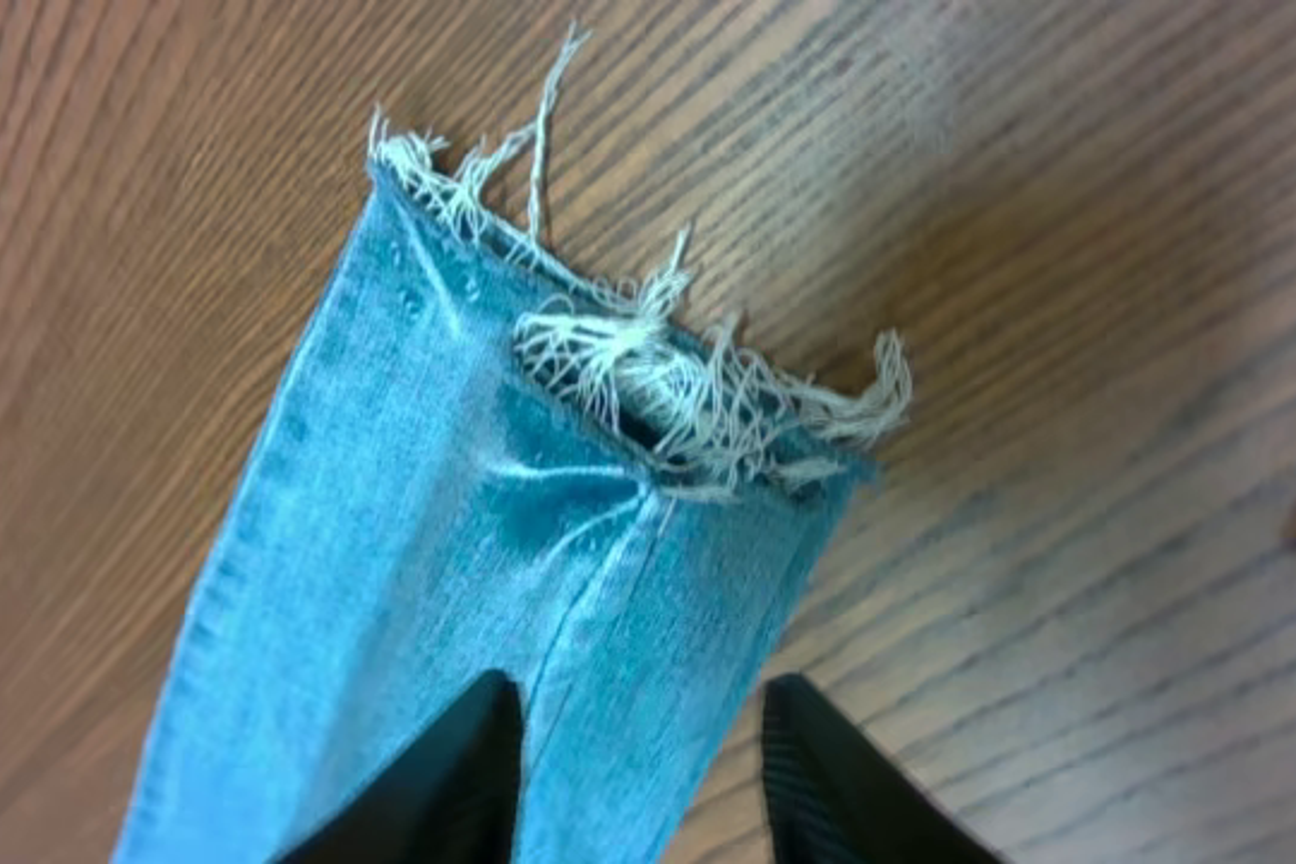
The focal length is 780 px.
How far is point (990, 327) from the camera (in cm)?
14.3
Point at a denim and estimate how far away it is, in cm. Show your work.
Location: (462, 538)
Endpoints: (231, 505), (732, 714)
Size in the image = sqrt((732 - 231)^2 + (714 - 505)^2) = 543 px
Real size: about 14.9 cm
Depth = focal length * real size / size in the image = 780 * 14.9 / 543 = 21.4 cm
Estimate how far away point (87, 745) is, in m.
0.290
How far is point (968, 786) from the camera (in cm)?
16.9
